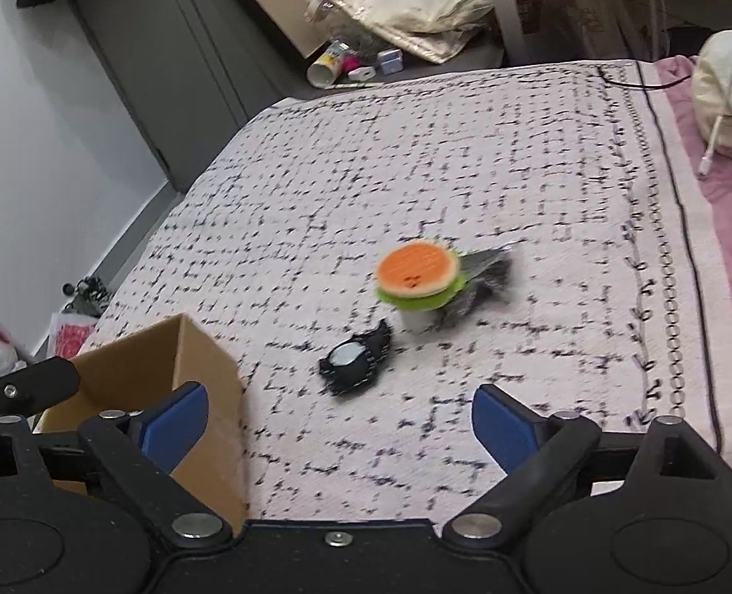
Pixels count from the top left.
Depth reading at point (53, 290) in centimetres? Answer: approx. 129.5 centimetres
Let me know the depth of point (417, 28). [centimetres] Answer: approx. 80.5 centimetres
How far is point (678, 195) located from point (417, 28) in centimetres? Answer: approx. 63.0 centimetres
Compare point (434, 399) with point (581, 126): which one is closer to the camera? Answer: point (434, 399)
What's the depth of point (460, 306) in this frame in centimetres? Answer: approx. 33.6 centimetres
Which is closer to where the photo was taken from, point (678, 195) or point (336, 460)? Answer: point (336, 460)
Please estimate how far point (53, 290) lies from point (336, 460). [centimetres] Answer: approx. 139.2 centimetres
